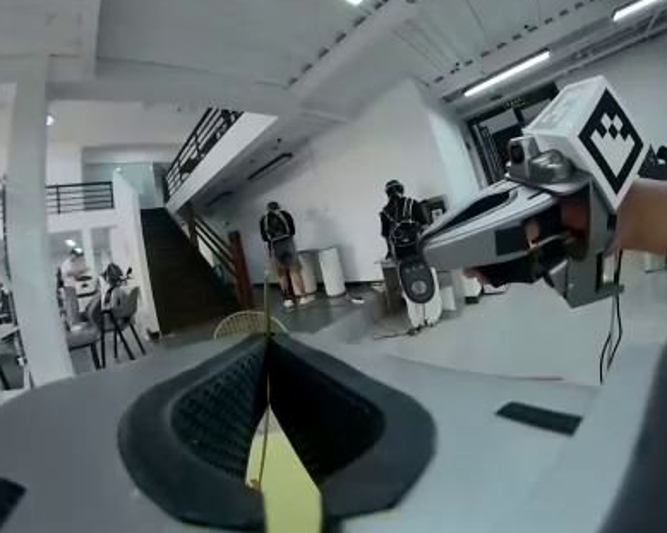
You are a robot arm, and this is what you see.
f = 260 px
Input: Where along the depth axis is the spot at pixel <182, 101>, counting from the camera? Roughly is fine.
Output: 1.7 metres
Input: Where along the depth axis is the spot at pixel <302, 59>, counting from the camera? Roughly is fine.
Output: 2.0 metres
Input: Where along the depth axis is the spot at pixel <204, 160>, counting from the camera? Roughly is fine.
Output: 3.9 metres
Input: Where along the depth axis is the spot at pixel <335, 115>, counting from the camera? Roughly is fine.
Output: 3.0 metres
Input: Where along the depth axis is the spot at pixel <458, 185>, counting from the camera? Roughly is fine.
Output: 3.1 metres
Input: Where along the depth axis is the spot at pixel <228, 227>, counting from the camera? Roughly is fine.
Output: 6.0 metres
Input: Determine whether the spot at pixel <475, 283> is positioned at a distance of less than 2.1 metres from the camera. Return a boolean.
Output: False
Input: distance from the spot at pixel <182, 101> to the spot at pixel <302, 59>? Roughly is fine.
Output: 1.2 metres
